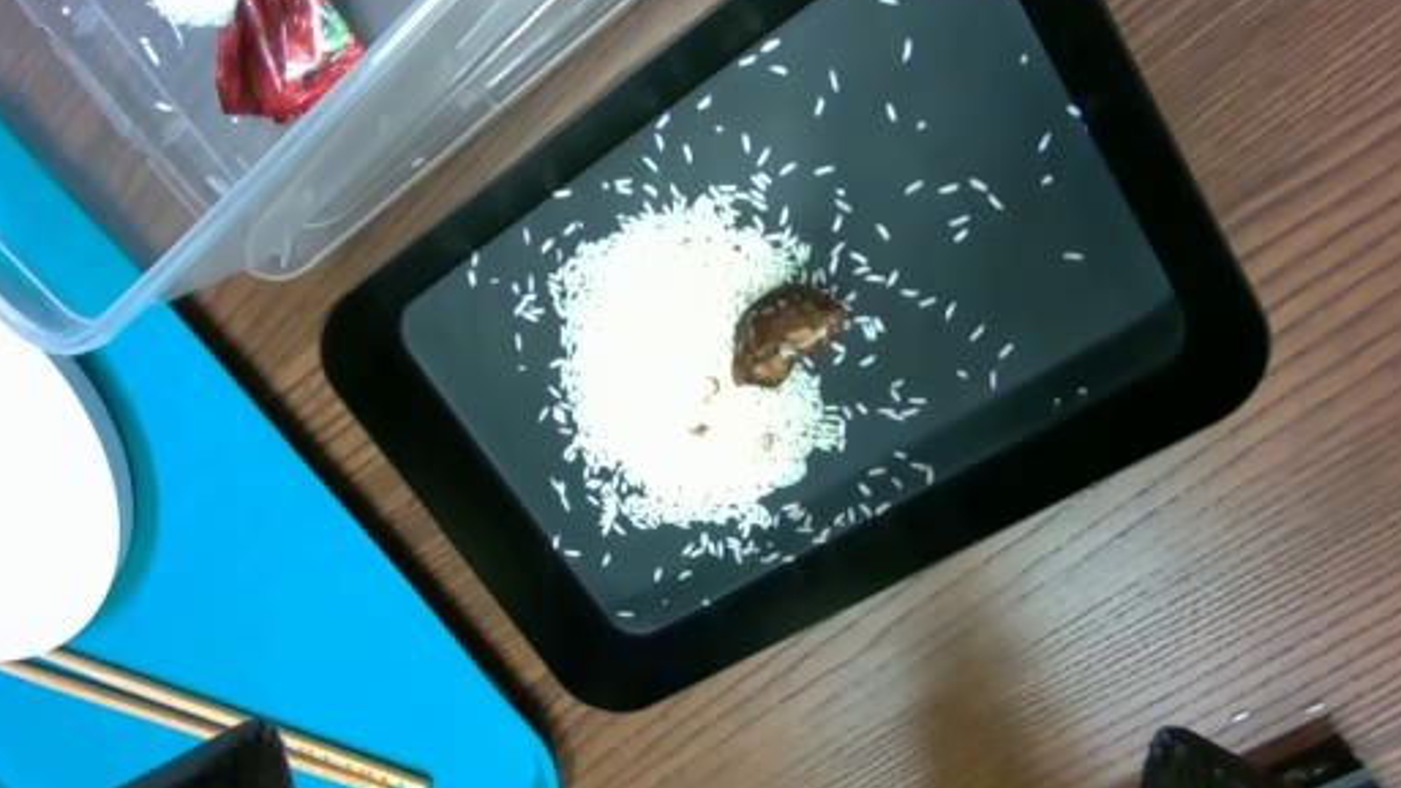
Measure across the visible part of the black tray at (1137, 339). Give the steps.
Actual size ≈ 28.0 cm
Opposite edges: (417, 489), (1155, 111)
Apparent size = √((1155 - 417)² + (489 - 111)²) = 829 px
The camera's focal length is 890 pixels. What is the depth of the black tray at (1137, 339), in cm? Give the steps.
Distance from the camera = focal length × actual size / apparent size = 890 × 28.0 / 829 = 30.1 cm
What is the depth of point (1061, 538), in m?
0.33
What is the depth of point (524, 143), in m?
0.31
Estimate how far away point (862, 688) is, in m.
0.37
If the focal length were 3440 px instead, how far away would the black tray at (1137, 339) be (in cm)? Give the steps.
Distance from the camera = focal length × actual size / apparent size = 3440 × 28.0 / 829 = 116.2 cm
